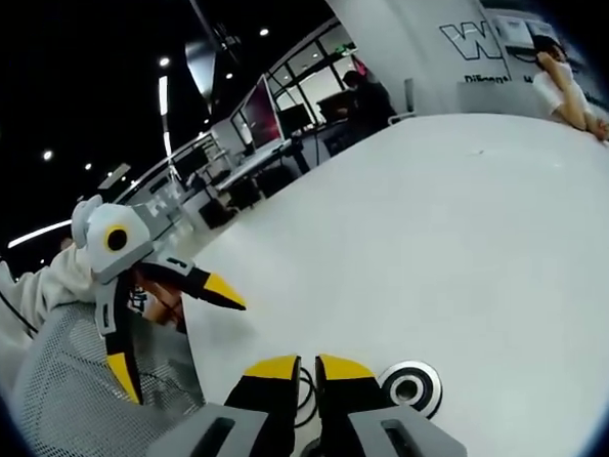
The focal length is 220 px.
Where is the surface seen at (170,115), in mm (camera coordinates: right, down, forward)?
(-2351, -2055, 2909)

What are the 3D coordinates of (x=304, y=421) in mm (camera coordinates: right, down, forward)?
(-1, 134, 107)

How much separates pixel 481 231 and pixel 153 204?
5007 millimetres

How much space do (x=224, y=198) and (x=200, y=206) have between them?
15.47 inches

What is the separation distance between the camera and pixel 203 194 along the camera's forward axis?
2875 mm

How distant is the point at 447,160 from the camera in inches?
13.33

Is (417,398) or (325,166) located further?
(325,166)

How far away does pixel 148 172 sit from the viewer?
3.668 meters

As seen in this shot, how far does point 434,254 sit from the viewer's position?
185mm

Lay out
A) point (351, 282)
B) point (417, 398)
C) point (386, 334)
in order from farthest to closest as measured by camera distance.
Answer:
point (351, 282) > point (386, 334) > point (417, 398)

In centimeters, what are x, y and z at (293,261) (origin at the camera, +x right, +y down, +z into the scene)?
(-1.5, 4.4, 28.5)

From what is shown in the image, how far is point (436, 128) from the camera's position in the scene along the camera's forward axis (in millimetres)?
556

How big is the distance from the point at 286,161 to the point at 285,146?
1.468 m

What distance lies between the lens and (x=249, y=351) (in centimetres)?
18.4

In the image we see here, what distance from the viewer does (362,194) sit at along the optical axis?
0.364 meters

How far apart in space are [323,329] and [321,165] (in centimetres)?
56.4

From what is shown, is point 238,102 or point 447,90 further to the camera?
point 238,102

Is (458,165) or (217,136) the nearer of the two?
(458,165)

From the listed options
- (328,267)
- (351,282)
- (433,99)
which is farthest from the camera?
(433,99)

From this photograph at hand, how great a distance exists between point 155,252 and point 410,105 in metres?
2.263

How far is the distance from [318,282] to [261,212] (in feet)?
1.095

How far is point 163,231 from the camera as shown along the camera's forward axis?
12.874 ft

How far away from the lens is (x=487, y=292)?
0.122 meters
